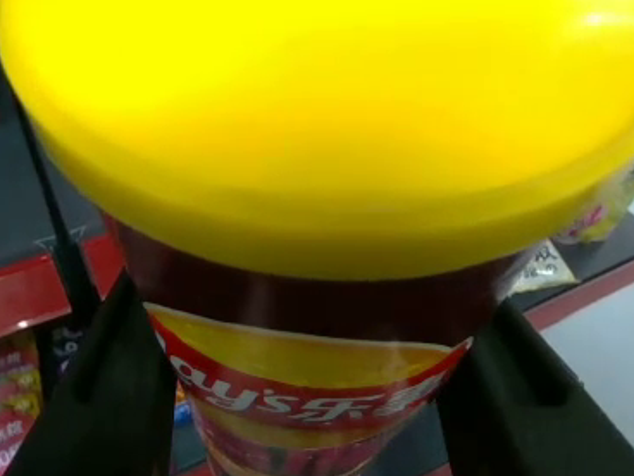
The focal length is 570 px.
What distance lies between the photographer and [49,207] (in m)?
0.348

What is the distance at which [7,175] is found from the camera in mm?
357

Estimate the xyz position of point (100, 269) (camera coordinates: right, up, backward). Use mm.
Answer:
(-131, -20, -326)

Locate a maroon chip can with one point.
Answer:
(343, 92)

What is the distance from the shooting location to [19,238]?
316 mm

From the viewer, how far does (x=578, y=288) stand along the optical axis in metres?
0.890

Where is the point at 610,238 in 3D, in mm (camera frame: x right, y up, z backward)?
(481, -3, -977)

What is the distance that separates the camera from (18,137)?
0.386 metres

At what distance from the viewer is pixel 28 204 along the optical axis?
13.31 inches

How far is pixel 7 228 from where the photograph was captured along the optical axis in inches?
12.66

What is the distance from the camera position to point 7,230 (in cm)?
32.0
